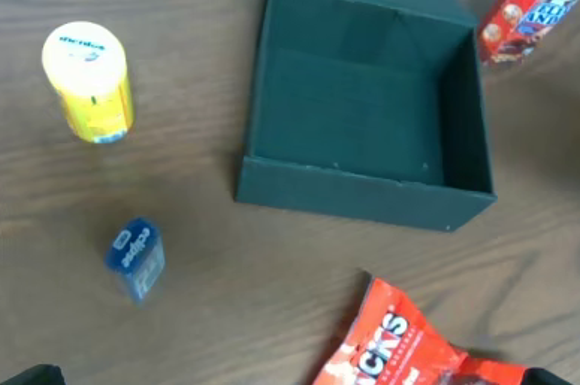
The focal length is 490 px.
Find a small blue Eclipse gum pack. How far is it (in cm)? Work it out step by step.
Pixel: (135, 257)
Edge pixels: (121, 276), (159, 238)
Apparent span = √((159 - 121)² + (276 - 238)²) = 54 px
True span ≈ 3.4 cm
Depth = focal length × true span / apparent span = 490 × 3.4 / 54 = 30.9 cm
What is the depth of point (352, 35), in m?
0.469
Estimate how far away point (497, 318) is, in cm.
42.2
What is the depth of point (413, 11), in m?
0.441
